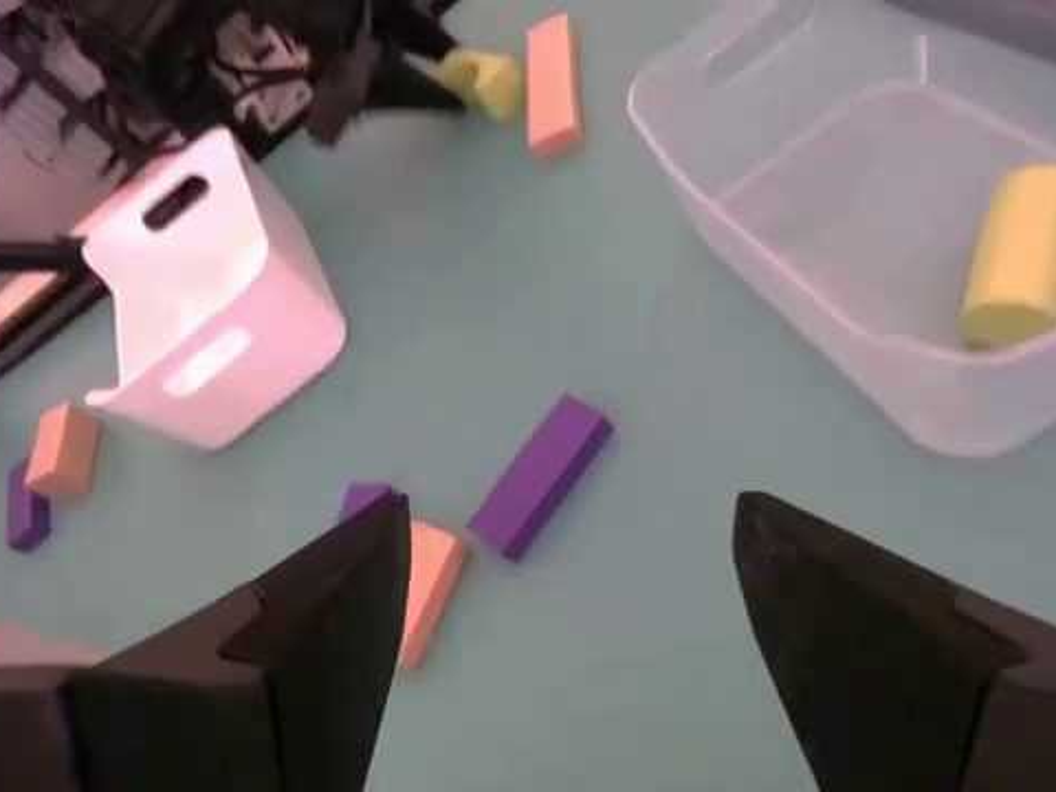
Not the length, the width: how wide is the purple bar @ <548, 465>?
1.0 in
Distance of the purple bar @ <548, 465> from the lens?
11.8 in
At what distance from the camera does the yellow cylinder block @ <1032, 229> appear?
9.4 in
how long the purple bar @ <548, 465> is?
2.8 in
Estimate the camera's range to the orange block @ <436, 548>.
12.2 in
